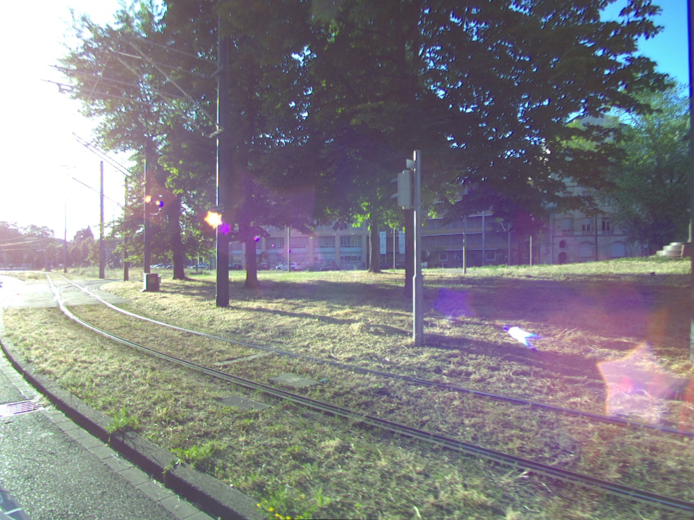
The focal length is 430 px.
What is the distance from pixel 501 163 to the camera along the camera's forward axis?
10476 millimetres

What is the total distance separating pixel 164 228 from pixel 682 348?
72.4ft

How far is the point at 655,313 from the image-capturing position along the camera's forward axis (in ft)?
28.7

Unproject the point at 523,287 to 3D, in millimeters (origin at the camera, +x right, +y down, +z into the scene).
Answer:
(5645, 860, 14277)

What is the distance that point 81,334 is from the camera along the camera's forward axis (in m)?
9.31

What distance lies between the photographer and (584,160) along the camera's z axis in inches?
361

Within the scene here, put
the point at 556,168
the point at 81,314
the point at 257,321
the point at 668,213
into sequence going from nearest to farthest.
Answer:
the point at 556,168 → the point at 257,321 → the point at 81,314 → the point at 668,213

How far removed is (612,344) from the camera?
6.49 meters

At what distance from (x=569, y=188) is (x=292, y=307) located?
23.4 ft

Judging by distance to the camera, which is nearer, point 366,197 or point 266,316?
point 266,316

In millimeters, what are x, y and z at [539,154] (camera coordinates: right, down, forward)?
(3957, -2115, 9191)

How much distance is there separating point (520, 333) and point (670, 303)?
5.18 metres

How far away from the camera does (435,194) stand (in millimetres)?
13173

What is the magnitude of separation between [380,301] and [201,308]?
5.46m

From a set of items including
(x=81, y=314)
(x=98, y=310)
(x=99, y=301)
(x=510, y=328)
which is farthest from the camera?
(x=99, y=301)

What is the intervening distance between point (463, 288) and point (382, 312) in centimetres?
633

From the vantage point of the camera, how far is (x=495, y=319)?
8.80 metres

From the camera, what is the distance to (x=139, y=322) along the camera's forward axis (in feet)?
36.4

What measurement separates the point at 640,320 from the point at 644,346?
7.28 ft

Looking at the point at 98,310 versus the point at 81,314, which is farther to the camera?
the point at 98,310

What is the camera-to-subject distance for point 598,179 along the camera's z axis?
1034 cm

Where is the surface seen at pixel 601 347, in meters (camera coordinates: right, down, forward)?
(3.58, 1.20, 6.35)
